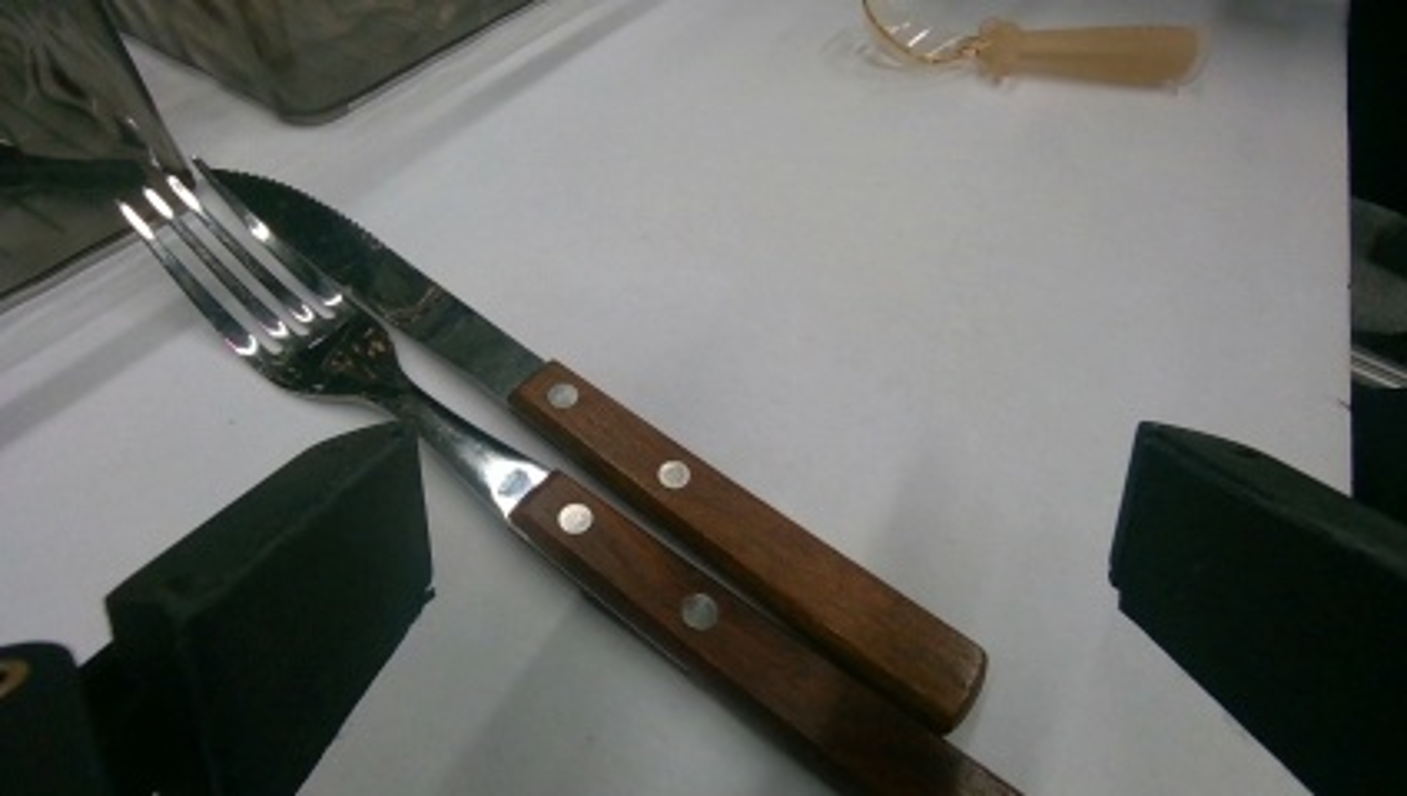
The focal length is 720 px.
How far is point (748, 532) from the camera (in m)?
0.126
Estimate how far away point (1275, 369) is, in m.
0.179
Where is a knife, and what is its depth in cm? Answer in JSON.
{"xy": [881, 638], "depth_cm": 11.6}
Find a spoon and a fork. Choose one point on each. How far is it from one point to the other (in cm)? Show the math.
Spoon: pixel (1139, 54), depth: about 25.5 cm
Fork: pixel (313, 343), depth: about 14.8 cm
Offset in the image plane: about 26.2 cm
Depth offset = 25.5 - 14.8 = 10.7 cm
Straight-line distance = sqrt(offset in the image plane^2 + depth offset^2) = sqrt(26.2^2 + 10.7^2) = 28.3 cm
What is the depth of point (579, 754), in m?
0.111
